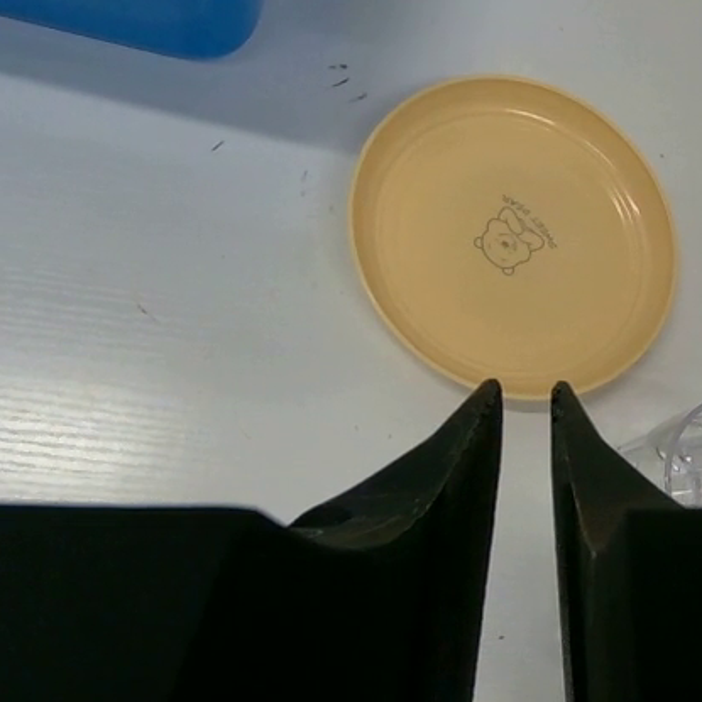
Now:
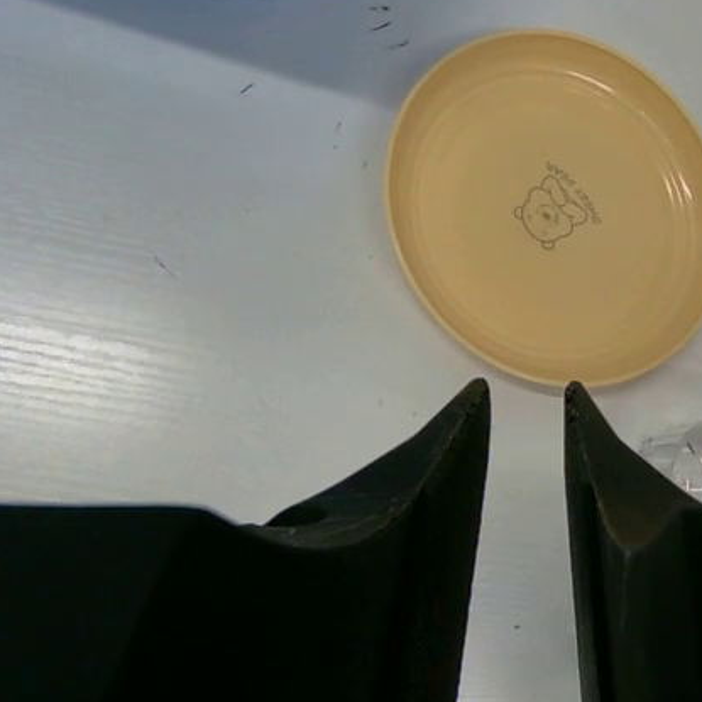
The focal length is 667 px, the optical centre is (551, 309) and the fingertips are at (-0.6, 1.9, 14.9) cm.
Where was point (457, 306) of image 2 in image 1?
[426, 332]
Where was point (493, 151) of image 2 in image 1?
[450, 188]
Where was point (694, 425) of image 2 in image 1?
[659, 430]
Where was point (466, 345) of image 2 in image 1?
[436, 369]
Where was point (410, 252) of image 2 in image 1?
[377, 286]
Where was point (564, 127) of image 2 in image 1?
[516, 162]
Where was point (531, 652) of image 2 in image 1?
[517, 662]
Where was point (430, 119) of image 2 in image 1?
[389, 163]
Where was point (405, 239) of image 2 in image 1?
[372, 274]
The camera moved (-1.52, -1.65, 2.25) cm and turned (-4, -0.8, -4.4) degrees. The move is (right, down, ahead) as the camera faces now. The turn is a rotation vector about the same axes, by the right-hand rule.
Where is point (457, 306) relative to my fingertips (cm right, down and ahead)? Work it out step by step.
Same point in image 1: (426, 332)
Lens distortion: small
Corrected for the turn = (426, 332) rotated by (4, 0.8, 4.4) degrees = (436, 276)
Parallax in y = 276 - 306 = -30 px
Pixels from centre = 276 - 309 = -33 px
Depth = (focal length · move down - pixels from centre · move ahead) / parallax = (667 · (-1.65) - (-33) · 2.25) / (-30) = (-1100.55 - (-74.25)) / (-30) = -1026.3 / (-30) = 34.2 cm
Right of the camera = (x - centre x) · depth / focal length = (457 - 551) · 34.2 / 667 = -4.8 cm
Down from the camera = (y - centre y) · depth / focal length = (306 - 309) · 34.2 / 667 = -0.2 cm
Offset = (right, down, depth) - fingertips = (-4.8, -0.2, 34.2) - (-0.6, 1.9, 14.9) = (-4.2, -2.1, 19.3) cm
Would the fingertips close on that exact spot? no
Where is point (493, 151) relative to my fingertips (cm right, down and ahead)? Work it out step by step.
Same point in image 1: (450, 188)
Lens distortion: small
Corrected for the turn = (450, 188) rotated by (4, 0.8, 4.4) degrees = (470, 132)
Parallax in x = 470 - 493 = -23 px
Pixels from centre = 470 - 551 = -81 px
Depth = (focal length · move right - pixels from centre · move ahead) / parallax = (667 · (-1.52) - (-81) · 2.25) / (-23) = (-1013.84 - (-182.25)) / (-23) = -831.59 / (-23) = 36.2 cm
Right of the camera = (x - centre x) · depth / focal length = (493 - 551) · 36.2 / 667 = -3.1 cm
Down from the camera = (y - centre y) · depth / focal length = (151 - 309) · 36.2 / 667 = -8.6 cm
Offset = (right, down, depth) - fingertips = (-3.1, -8.6, 36.2) - (-0.6, 1.9, 14.9) = (-2.5, -10.5, 21.3) cm
Would the fingertips close on that exact spot? no
